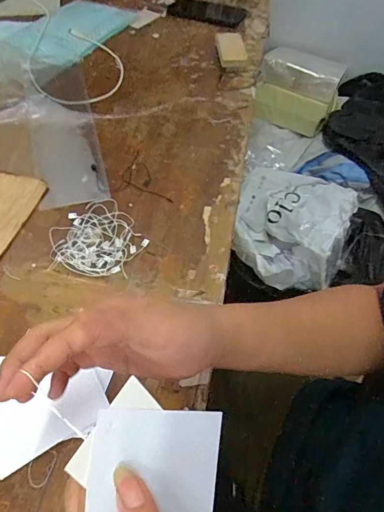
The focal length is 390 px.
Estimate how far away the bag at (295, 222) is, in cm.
91.6
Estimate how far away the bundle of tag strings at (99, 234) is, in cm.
47.2
